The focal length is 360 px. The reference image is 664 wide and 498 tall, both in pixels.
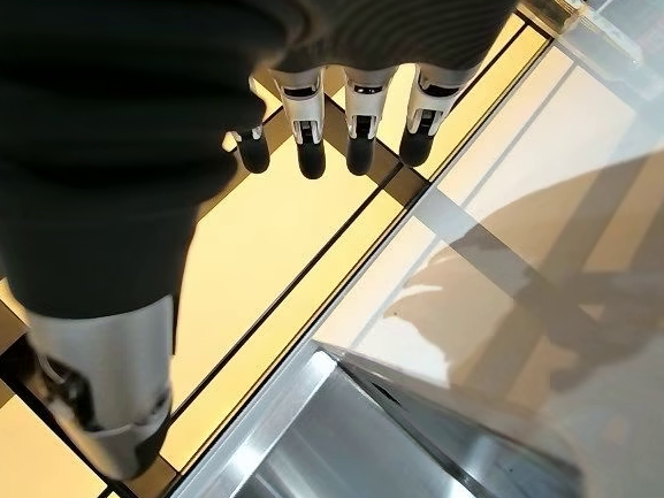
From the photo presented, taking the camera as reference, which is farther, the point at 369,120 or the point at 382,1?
the point at 369,120

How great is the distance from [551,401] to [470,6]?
144mm

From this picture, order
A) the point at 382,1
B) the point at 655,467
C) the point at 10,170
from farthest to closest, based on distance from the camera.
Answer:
the point at 655,467 > the point at 382,1 > the point at 10,170

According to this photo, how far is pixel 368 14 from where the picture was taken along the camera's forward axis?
0.254ft

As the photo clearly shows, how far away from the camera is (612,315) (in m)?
0.160

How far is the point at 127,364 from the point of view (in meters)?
0.066

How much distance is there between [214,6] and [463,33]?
0.063 meters

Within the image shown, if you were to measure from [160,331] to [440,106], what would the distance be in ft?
0.417

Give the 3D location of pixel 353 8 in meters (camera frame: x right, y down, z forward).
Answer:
(0.004, -0.048, 0.075)

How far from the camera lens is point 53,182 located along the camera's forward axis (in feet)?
0.158

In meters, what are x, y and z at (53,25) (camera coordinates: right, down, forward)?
(-0.032, -0.026, 0.041)

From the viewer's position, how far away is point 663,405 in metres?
0.116

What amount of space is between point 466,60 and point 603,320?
0.421 feet

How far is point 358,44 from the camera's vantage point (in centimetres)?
8.6

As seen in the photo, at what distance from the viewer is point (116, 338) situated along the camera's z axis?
63 millimetres

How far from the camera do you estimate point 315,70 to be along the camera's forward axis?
12.5cm

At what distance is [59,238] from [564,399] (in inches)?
6.73

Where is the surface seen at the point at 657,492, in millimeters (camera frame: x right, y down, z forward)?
(87, 65, 98)

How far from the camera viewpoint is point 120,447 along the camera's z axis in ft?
0.251

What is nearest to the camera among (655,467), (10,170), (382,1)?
(10,170)

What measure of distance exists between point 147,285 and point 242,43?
0.042 metres

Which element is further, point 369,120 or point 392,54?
point 369,120

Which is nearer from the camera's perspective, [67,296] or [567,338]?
[67,296]
